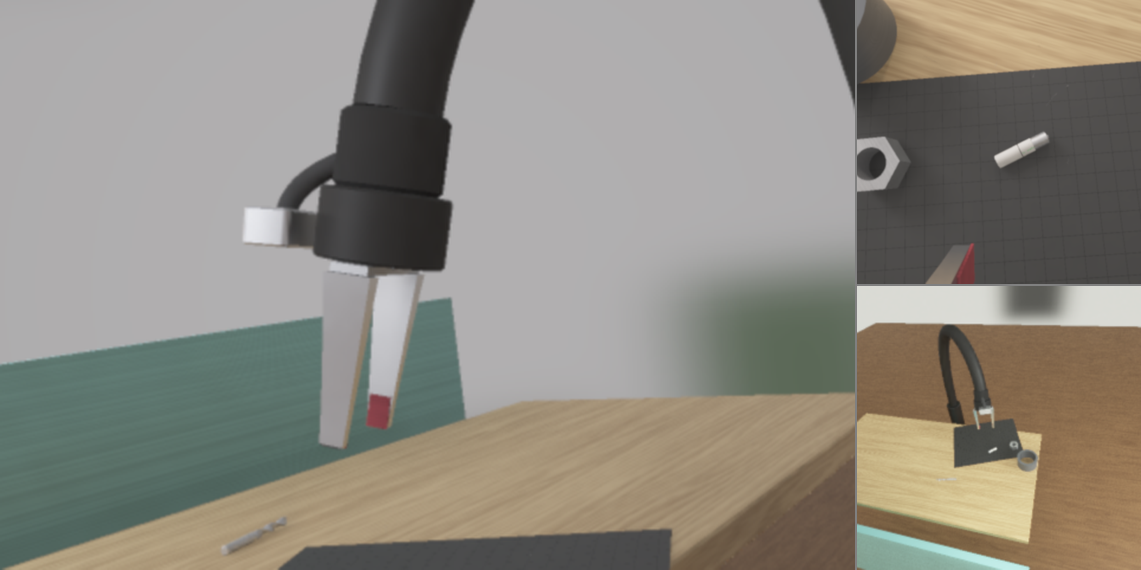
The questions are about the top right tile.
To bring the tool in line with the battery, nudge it left.
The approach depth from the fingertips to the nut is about 12 centimetres.
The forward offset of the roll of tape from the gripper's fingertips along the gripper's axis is 11 centimetres.
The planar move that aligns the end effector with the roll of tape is 14 centimetres left and 11 centimetres up.
